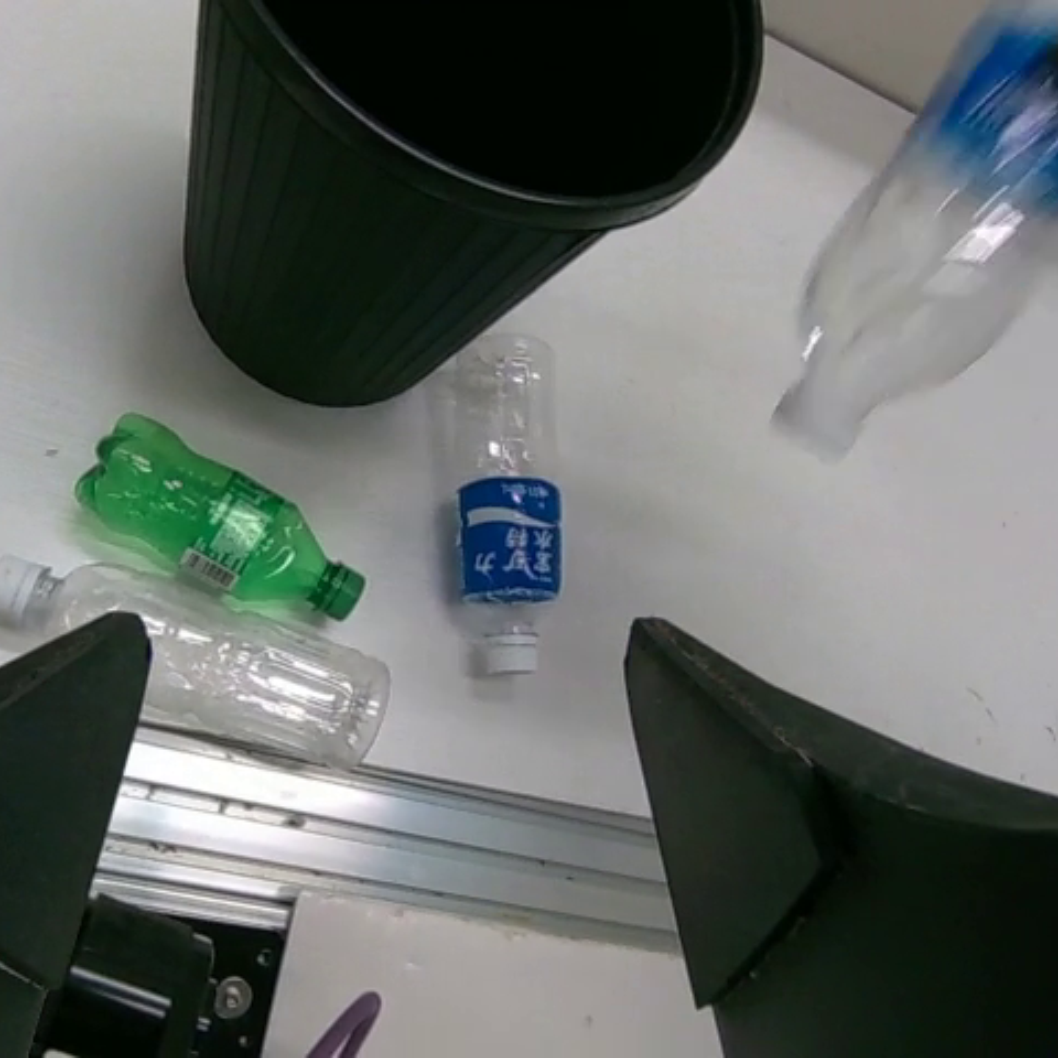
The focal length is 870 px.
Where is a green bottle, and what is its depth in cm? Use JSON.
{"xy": [236, 538], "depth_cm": 45.1}
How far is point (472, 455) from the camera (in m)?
0.577
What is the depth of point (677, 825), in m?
0.119
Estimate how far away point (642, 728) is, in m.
0.139
